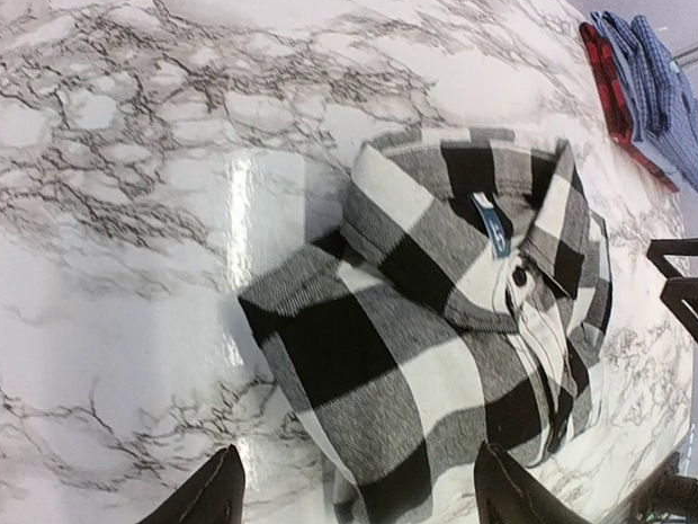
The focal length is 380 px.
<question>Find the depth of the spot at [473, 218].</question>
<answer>approx. 17.8 cm</answer>
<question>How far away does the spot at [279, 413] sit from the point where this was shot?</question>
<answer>approx. 17.9 cm</answer>
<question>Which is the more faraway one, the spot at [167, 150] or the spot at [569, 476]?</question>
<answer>the spot at [569, 476]</answer>
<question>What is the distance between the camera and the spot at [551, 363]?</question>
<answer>approx. 18.5 cm</answer>
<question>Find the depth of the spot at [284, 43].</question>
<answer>approx. 20.9 cm</answer>
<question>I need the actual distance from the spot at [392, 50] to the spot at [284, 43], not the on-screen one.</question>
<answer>approx. 8.2 cm</answer>
